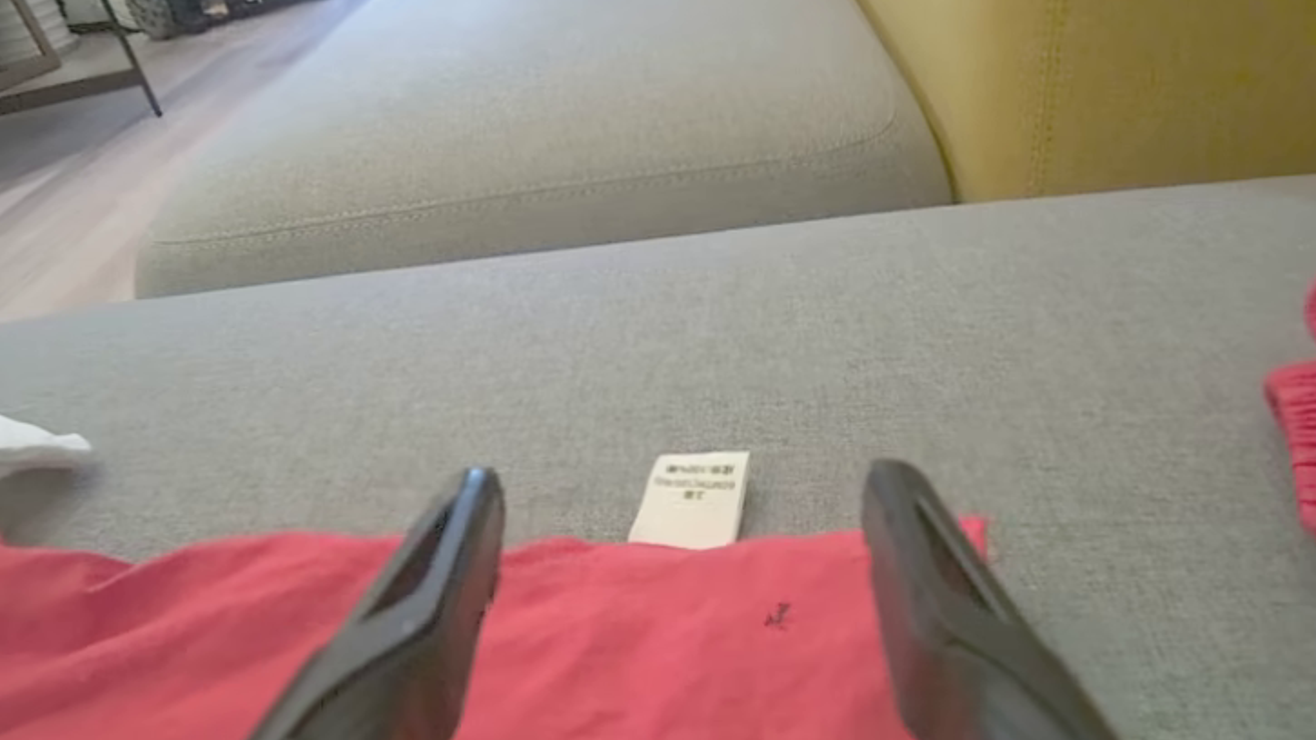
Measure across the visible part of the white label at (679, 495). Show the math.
Physical span ≈ 2.6 cm
Edge pixels: (645, 491), (743, 504)
Span in pixels = √((743 − 645)² + (504 − 491)²) = 99 px
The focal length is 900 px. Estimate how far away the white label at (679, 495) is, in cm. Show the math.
Depth = focal length × physical span ÷ span in pixels = 900 × 2.6 ÷ 99 = 23.6 cm
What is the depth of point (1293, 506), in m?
0.21
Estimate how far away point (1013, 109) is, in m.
0.50
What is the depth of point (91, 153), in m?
1.98
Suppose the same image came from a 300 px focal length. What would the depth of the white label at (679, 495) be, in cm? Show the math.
Depth = focal length × physical span ÷ span in pixels = 300 × 2.6 ÷ 99 = 7.9 cm
